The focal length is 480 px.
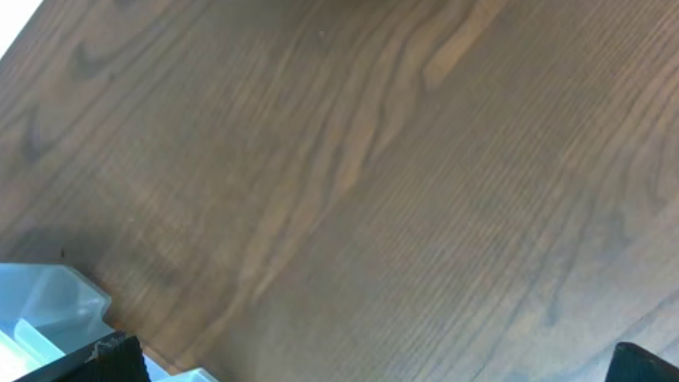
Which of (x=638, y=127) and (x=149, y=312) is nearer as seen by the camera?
(x=638, y=127)

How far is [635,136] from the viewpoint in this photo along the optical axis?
326 millimetres

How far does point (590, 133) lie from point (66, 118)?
0.45 metres

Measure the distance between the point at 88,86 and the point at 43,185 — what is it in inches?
4.01

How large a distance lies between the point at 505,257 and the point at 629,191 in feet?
0.32

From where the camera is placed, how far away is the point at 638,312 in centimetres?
31.8

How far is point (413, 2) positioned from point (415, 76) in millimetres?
59

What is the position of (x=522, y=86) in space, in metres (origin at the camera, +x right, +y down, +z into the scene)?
(0.135, -0.077, 0.350)

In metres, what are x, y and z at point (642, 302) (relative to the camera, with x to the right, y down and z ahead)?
(0.210, 0.077, 0.318)

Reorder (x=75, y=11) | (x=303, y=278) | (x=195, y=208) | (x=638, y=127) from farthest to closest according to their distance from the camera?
(x=75, y=11) > (x=195, y=208) > (x=303, y=278) > (x=638, y=127)

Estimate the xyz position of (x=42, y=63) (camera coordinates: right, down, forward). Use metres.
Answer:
(-0.282, -0.122, 0.477)

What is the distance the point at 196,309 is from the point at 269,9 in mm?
261

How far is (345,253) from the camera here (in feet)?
1.25

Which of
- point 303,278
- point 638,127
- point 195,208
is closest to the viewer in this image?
point 638,127

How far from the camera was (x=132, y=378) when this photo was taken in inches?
3.83

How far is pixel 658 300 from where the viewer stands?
1.034 feet

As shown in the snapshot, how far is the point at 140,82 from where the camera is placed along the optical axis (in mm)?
444

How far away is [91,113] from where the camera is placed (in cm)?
45.7

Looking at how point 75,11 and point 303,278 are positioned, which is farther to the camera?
point 75,11

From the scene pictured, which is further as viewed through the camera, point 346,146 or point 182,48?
point 182,48

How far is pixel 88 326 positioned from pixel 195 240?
0.372 ft

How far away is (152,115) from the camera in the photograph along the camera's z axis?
0.44 meters

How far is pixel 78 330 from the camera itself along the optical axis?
15.58 inches
